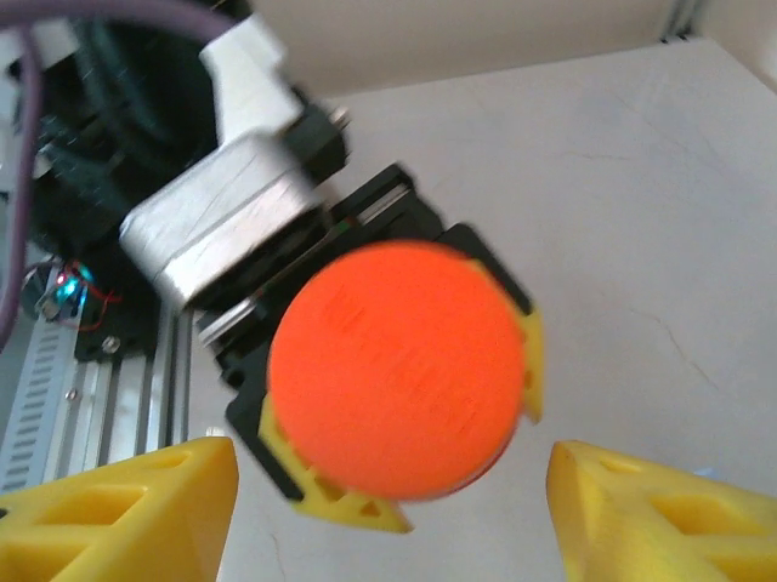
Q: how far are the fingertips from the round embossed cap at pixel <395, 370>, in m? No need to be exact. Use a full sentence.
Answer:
The straight-line distance between the gripper tips and the round embossed cap at pixel <395, 370> is 0.02 meters.
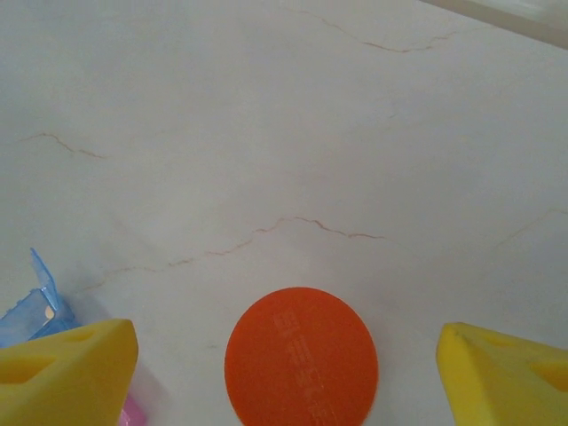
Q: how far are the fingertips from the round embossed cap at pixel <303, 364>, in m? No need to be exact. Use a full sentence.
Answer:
The straight-line distance between the gripper tips and the round embossed cap at pixel <303, 364> is 0.02 meters.
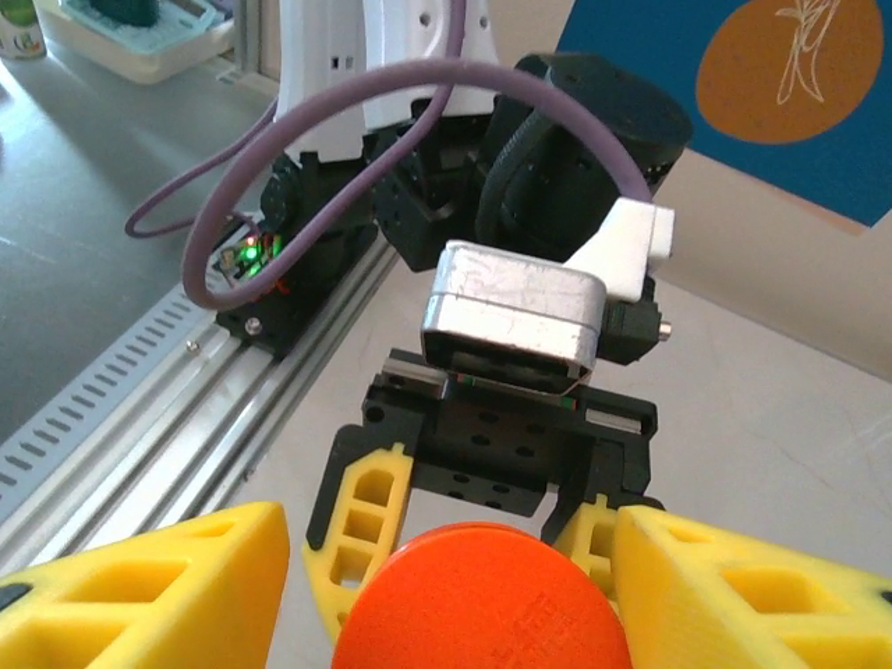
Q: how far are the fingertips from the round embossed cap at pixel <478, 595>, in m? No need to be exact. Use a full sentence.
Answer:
The straight-line distance between the gripper tips and the round embossed cap at pixel <478, 595> is 0.01 meters.
